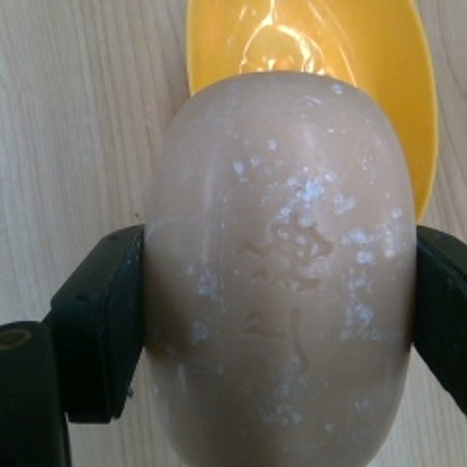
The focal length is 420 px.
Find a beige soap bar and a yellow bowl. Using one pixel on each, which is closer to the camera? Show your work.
Beige soap bar: pixel (279, 259), depth ≈ 7.3 cm
Yellow bowl: pixel (355, 41), depth ≈ 16.2 cm
Depths: 7.3 < 16.2
Answer: beige soap bar
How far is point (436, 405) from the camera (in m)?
0.190
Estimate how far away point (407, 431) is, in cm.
18.9
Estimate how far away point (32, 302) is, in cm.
18.2
